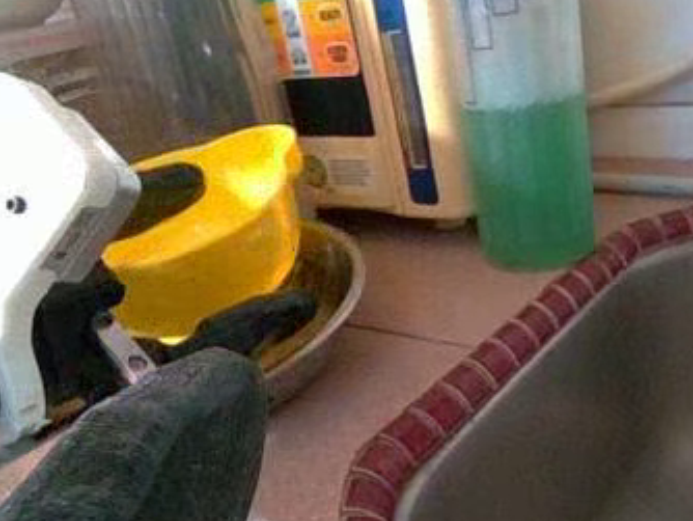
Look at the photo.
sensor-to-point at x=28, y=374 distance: 258 millimeters
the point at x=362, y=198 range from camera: 488 millimeters
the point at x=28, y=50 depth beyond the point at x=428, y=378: 127 millimeters
